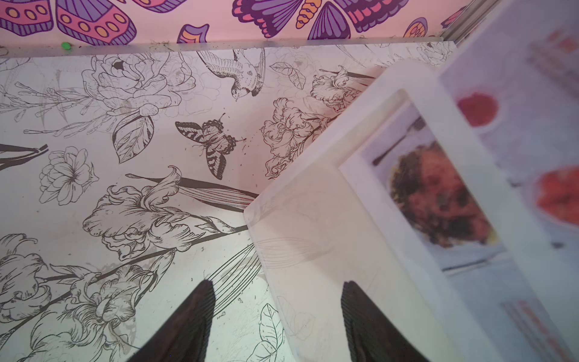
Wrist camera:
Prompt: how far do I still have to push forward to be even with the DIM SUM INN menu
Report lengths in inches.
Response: 0.3

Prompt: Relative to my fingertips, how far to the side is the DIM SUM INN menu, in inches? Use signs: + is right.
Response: +2.8

